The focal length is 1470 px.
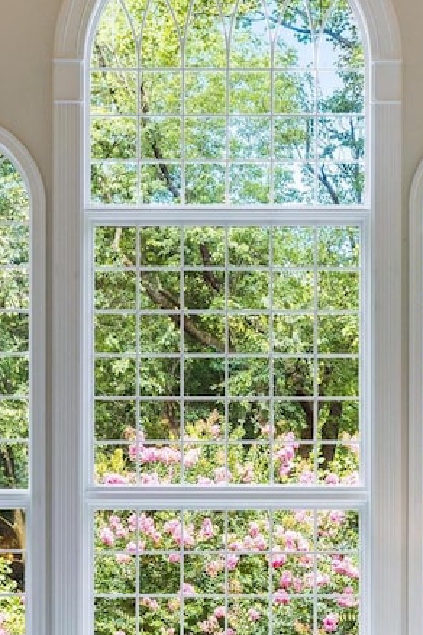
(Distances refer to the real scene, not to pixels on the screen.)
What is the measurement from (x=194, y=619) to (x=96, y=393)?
4.34 ft

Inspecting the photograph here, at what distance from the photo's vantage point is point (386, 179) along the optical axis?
26.0 feet

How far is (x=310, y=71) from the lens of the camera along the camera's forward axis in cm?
815

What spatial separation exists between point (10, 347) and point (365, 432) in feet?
6.42

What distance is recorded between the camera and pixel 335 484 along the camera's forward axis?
7.84m

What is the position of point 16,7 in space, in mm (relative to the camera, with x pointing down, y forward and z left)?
(-1641, 8056, 1038)

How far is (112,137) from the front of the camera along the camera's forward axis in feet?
26.7

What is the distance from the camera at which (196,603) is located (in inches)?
305

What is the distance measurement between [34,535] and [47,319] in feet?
3.77

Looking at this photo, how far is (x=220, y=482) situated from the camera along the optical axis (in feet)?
25.8

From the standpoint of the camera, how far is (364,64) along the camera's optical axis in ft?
26.5

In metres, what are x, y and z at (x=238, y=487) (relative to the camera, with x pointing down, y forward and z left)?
(0.91, 7.83, -0.14)

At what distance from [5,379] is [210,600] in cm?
162

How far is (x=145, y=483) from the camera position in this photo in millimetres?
7866

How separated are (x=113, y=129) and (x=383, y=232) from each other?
157 cm

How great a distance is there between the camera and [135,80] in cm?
817

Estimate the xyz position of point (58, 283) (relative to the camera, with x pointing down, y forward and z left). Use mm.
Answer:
(-178, 7873, 811)

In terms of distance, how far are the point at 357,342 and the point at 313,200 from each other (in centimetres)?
81
